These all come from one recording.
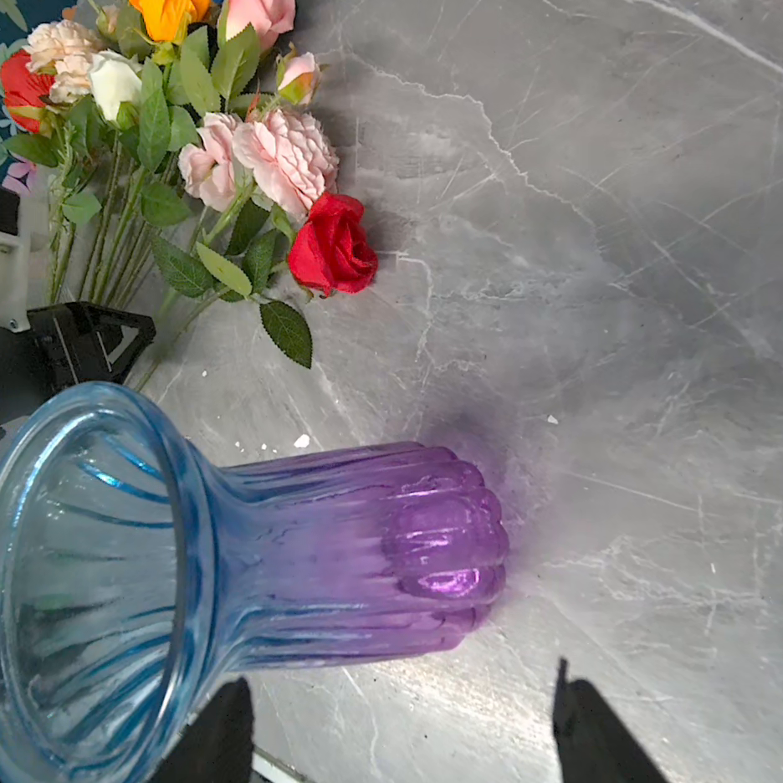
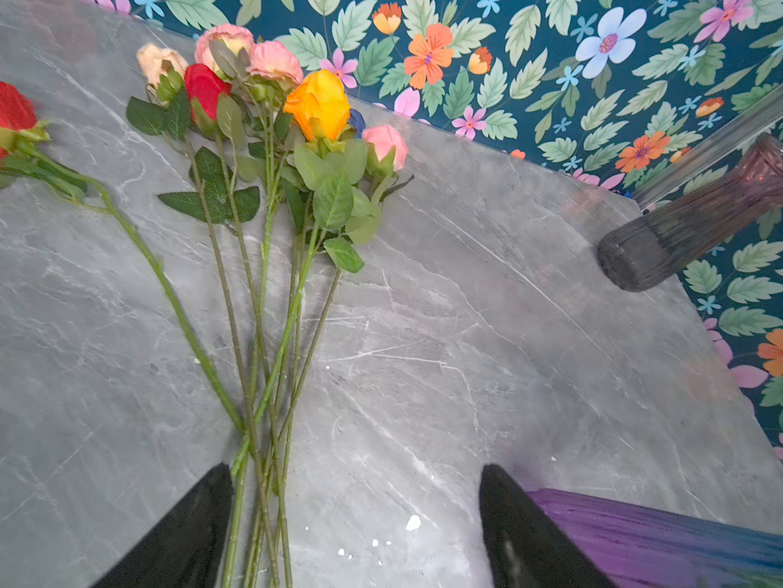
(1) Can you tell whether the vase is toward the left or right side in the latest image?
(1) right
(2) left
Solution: (1) right
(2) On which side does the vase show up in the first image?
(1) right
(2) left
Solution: (2) left
